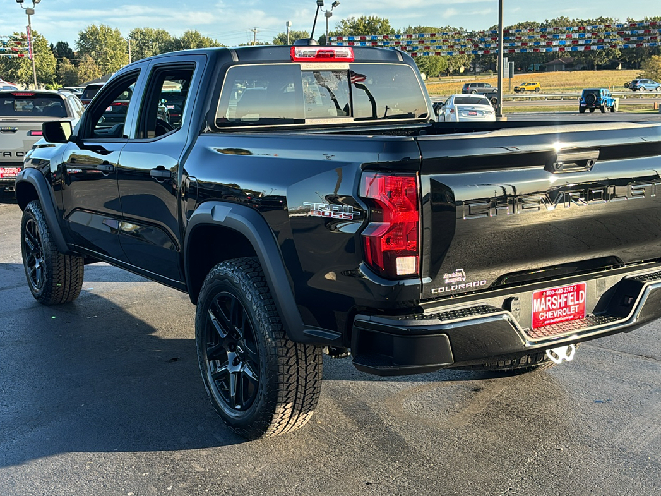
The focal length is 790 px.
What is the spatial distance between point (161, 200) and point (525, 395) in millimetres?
2369

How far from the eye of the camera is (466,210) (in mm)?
3222

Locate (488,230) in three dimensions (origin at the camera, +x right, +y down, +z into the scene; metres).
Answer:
(0.65, -0.07, 3.29)

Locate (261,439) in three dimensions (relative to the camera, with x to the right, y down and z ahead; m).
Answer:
(-0.35, 0.95, 3.96)

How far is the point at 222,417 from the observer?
159 inches

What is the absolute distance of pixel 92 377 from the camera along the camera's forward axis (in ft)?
15.9

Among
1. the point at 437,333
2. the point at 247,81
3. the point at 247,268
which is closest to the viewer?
the point at 437,333

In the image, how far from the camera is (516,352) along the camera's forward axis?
3365 mm

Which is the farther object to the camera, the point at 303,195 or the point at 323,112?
the point at 323,112

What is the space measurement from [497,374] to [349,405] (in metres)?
1.00

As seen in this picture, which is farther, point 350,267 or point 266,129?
point 266,129

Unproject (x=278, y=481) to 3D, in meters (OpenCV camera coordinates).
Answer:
(-0.23, 1.03, 3.54)

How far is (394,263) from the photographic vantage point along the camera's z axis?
10.3 ft

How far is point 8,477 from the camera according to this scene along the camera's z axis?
357 centimetres

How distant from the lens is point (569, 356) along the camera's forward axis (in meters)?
4.38

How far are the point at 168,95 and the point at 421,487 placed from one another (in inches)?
113

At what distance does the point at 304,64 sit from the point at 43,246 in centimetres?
283

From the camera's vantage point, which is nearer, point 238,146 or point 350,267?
point 350,267

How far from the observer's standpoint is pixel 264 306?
3.68 m

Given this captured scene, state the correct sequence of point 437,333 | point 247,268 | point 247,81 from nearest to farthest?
point 437,333
point 247,268
point 247,81

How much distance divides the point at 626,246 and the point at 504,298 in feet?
2.60

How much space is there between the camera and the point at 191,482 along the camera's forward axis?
3524mm

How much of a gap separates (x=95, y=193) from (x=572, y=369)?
336cm
